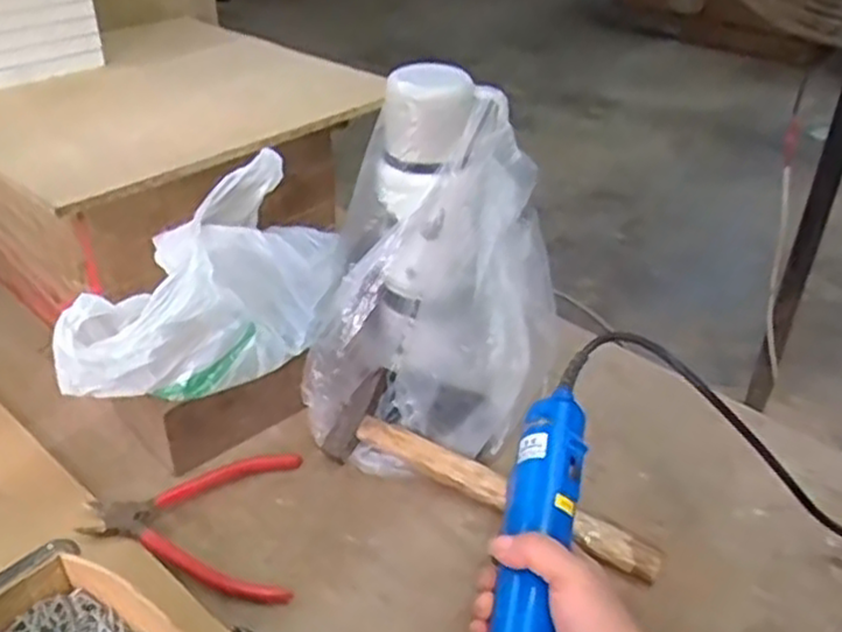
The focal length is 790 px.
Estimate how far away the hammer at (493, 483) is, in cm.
55.1
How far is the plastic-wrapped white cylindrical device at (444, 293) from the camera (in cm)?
55.5
